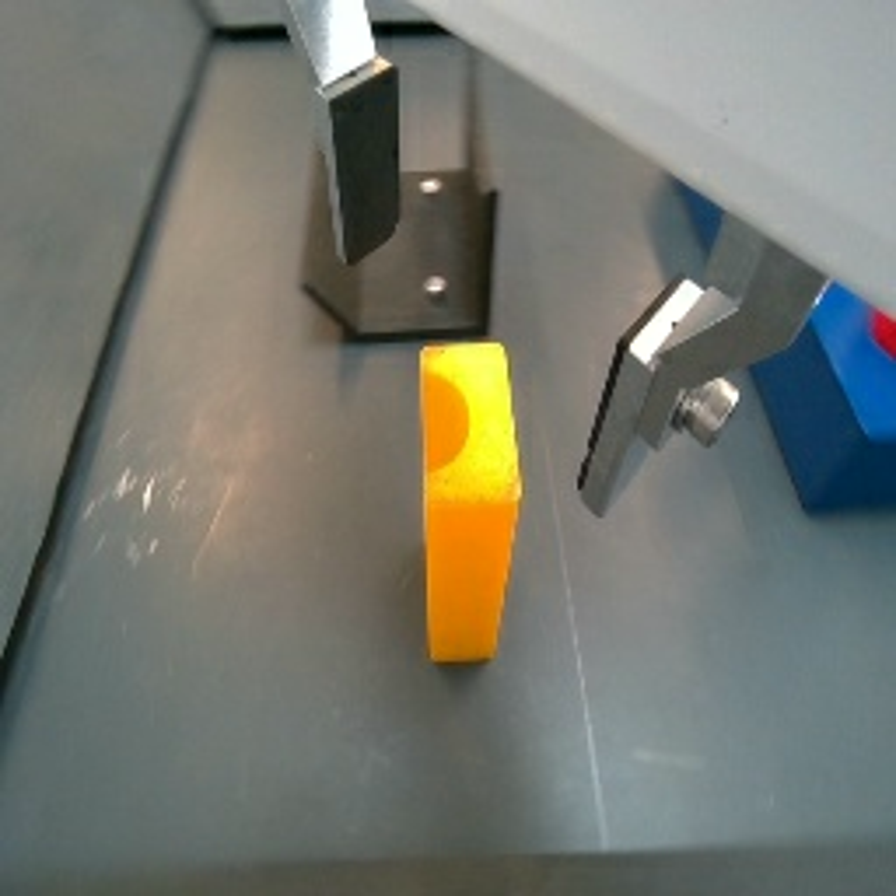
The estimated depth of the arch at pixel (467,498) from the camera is 16.1 cm.
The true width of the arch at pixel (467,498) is 2.8 cm.
